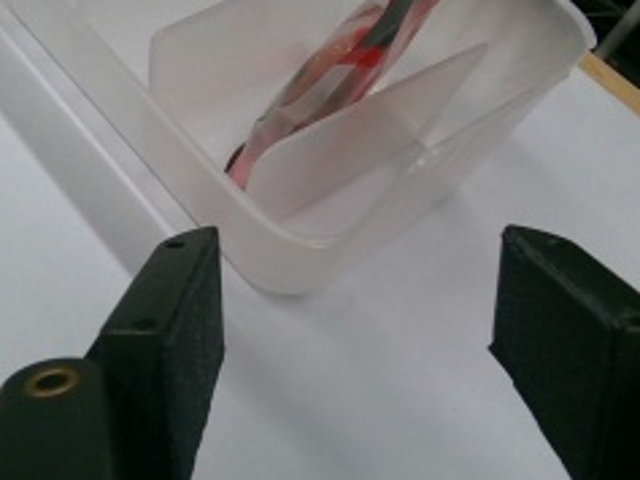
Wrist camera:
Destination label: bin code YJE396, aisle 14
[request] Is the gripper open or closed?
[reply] Open
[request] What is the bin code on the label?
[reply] YJE396
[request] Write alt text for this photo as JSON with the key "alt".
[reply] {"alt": "Two dark gripper fingers in front of a translucent plastic bin holding a shiny red and clear item on a white surface"}
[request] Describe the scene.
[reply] A translucent plastic bin with dividers sits on a white surface, with a shiny item in red, clear and dark tones inside it. Two dark gripper fingers reach in from the lower left and right. The image is slightly blurry, and a strip of tan edge shows at the upper right.
[request] Need depth of the spot at 217,76 from the camera. I need it in cm. Tell me briefly.
[reply] I'd estimate 23.6 centimeters.
[request] Depth reading at the container at 549,20 (cm)? Tell me briefly.
[reply] Depth: 22.8 centimeters.
